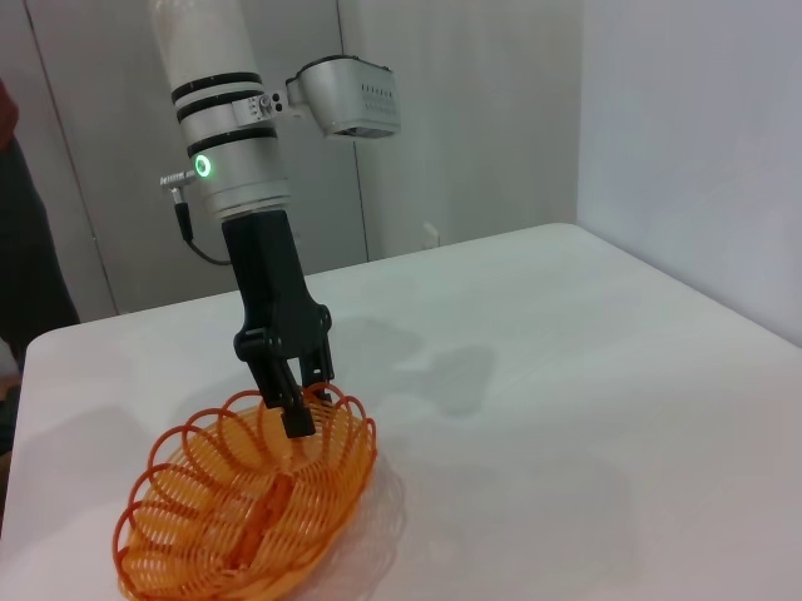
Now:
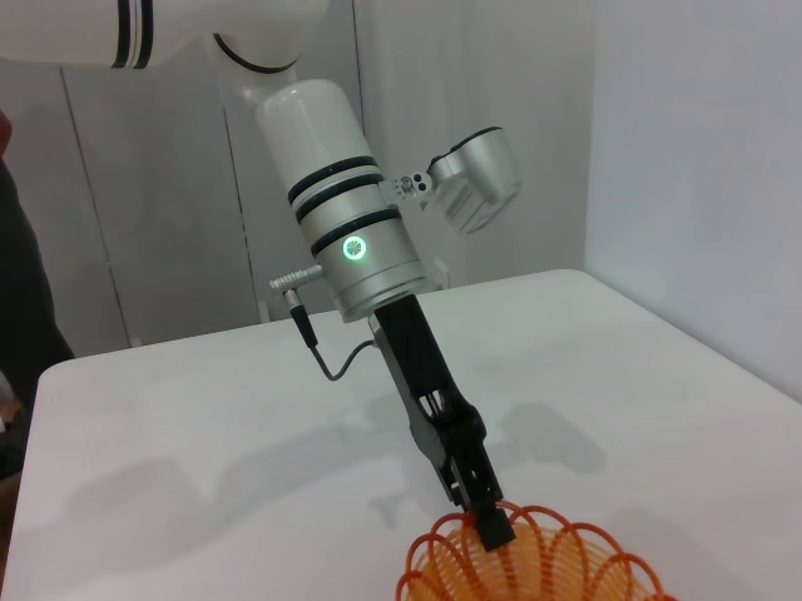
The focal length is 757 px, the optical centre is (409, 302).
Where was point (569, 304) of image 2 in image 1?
[561, 257]
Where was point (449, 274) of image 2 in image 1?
[439, 237]
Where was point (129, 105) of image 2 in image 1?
[107, 75]
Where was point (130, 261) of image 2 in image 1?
[117, 234]
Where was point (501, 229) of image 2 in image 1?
[490, 188]
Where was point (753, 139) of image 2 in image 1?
[744, 77]
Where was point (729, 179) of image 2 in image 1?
[721, 120]
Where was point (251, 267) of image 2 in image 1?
hidden
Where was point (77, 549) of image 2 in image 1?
[72, 514]
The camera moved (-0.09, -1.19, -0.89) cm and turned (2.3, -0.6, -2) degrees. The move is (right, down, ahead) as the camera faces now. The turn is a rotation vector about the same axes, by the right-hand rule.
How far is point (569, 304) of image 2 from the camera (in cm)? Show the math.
Same point in image 1: (561, 257)
Lens distortion: small
With the camera's turn undone = (561, 257) rotated by (-2.3, 0.6, 2) degrees = (570, 293)
Parallax in y = 293 - 304 = -11 px
Pixels from centre = 293 - 302 = -9 px
Depth = (focal length × move down - pixels from centre × move ahead) / parallax = (757 × (-1.19) - (-9) × (-0.89)) / (-11) = (-900.83 - 8.01) / (-11) = -908.84 / (-11) = 82.6 cm
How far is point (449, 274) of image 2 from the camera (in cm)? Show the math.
Same point in image 1: (439, 237)
Lens distortion: small
With the camera's turn undone = (439, 237) rotated by (-2.3, 0.6, 2) degrees = (449, 269)
Parallax in y = 269 - 274 = -5 px, too small to triangulate
Depth by eye ≈ 173.6 cm
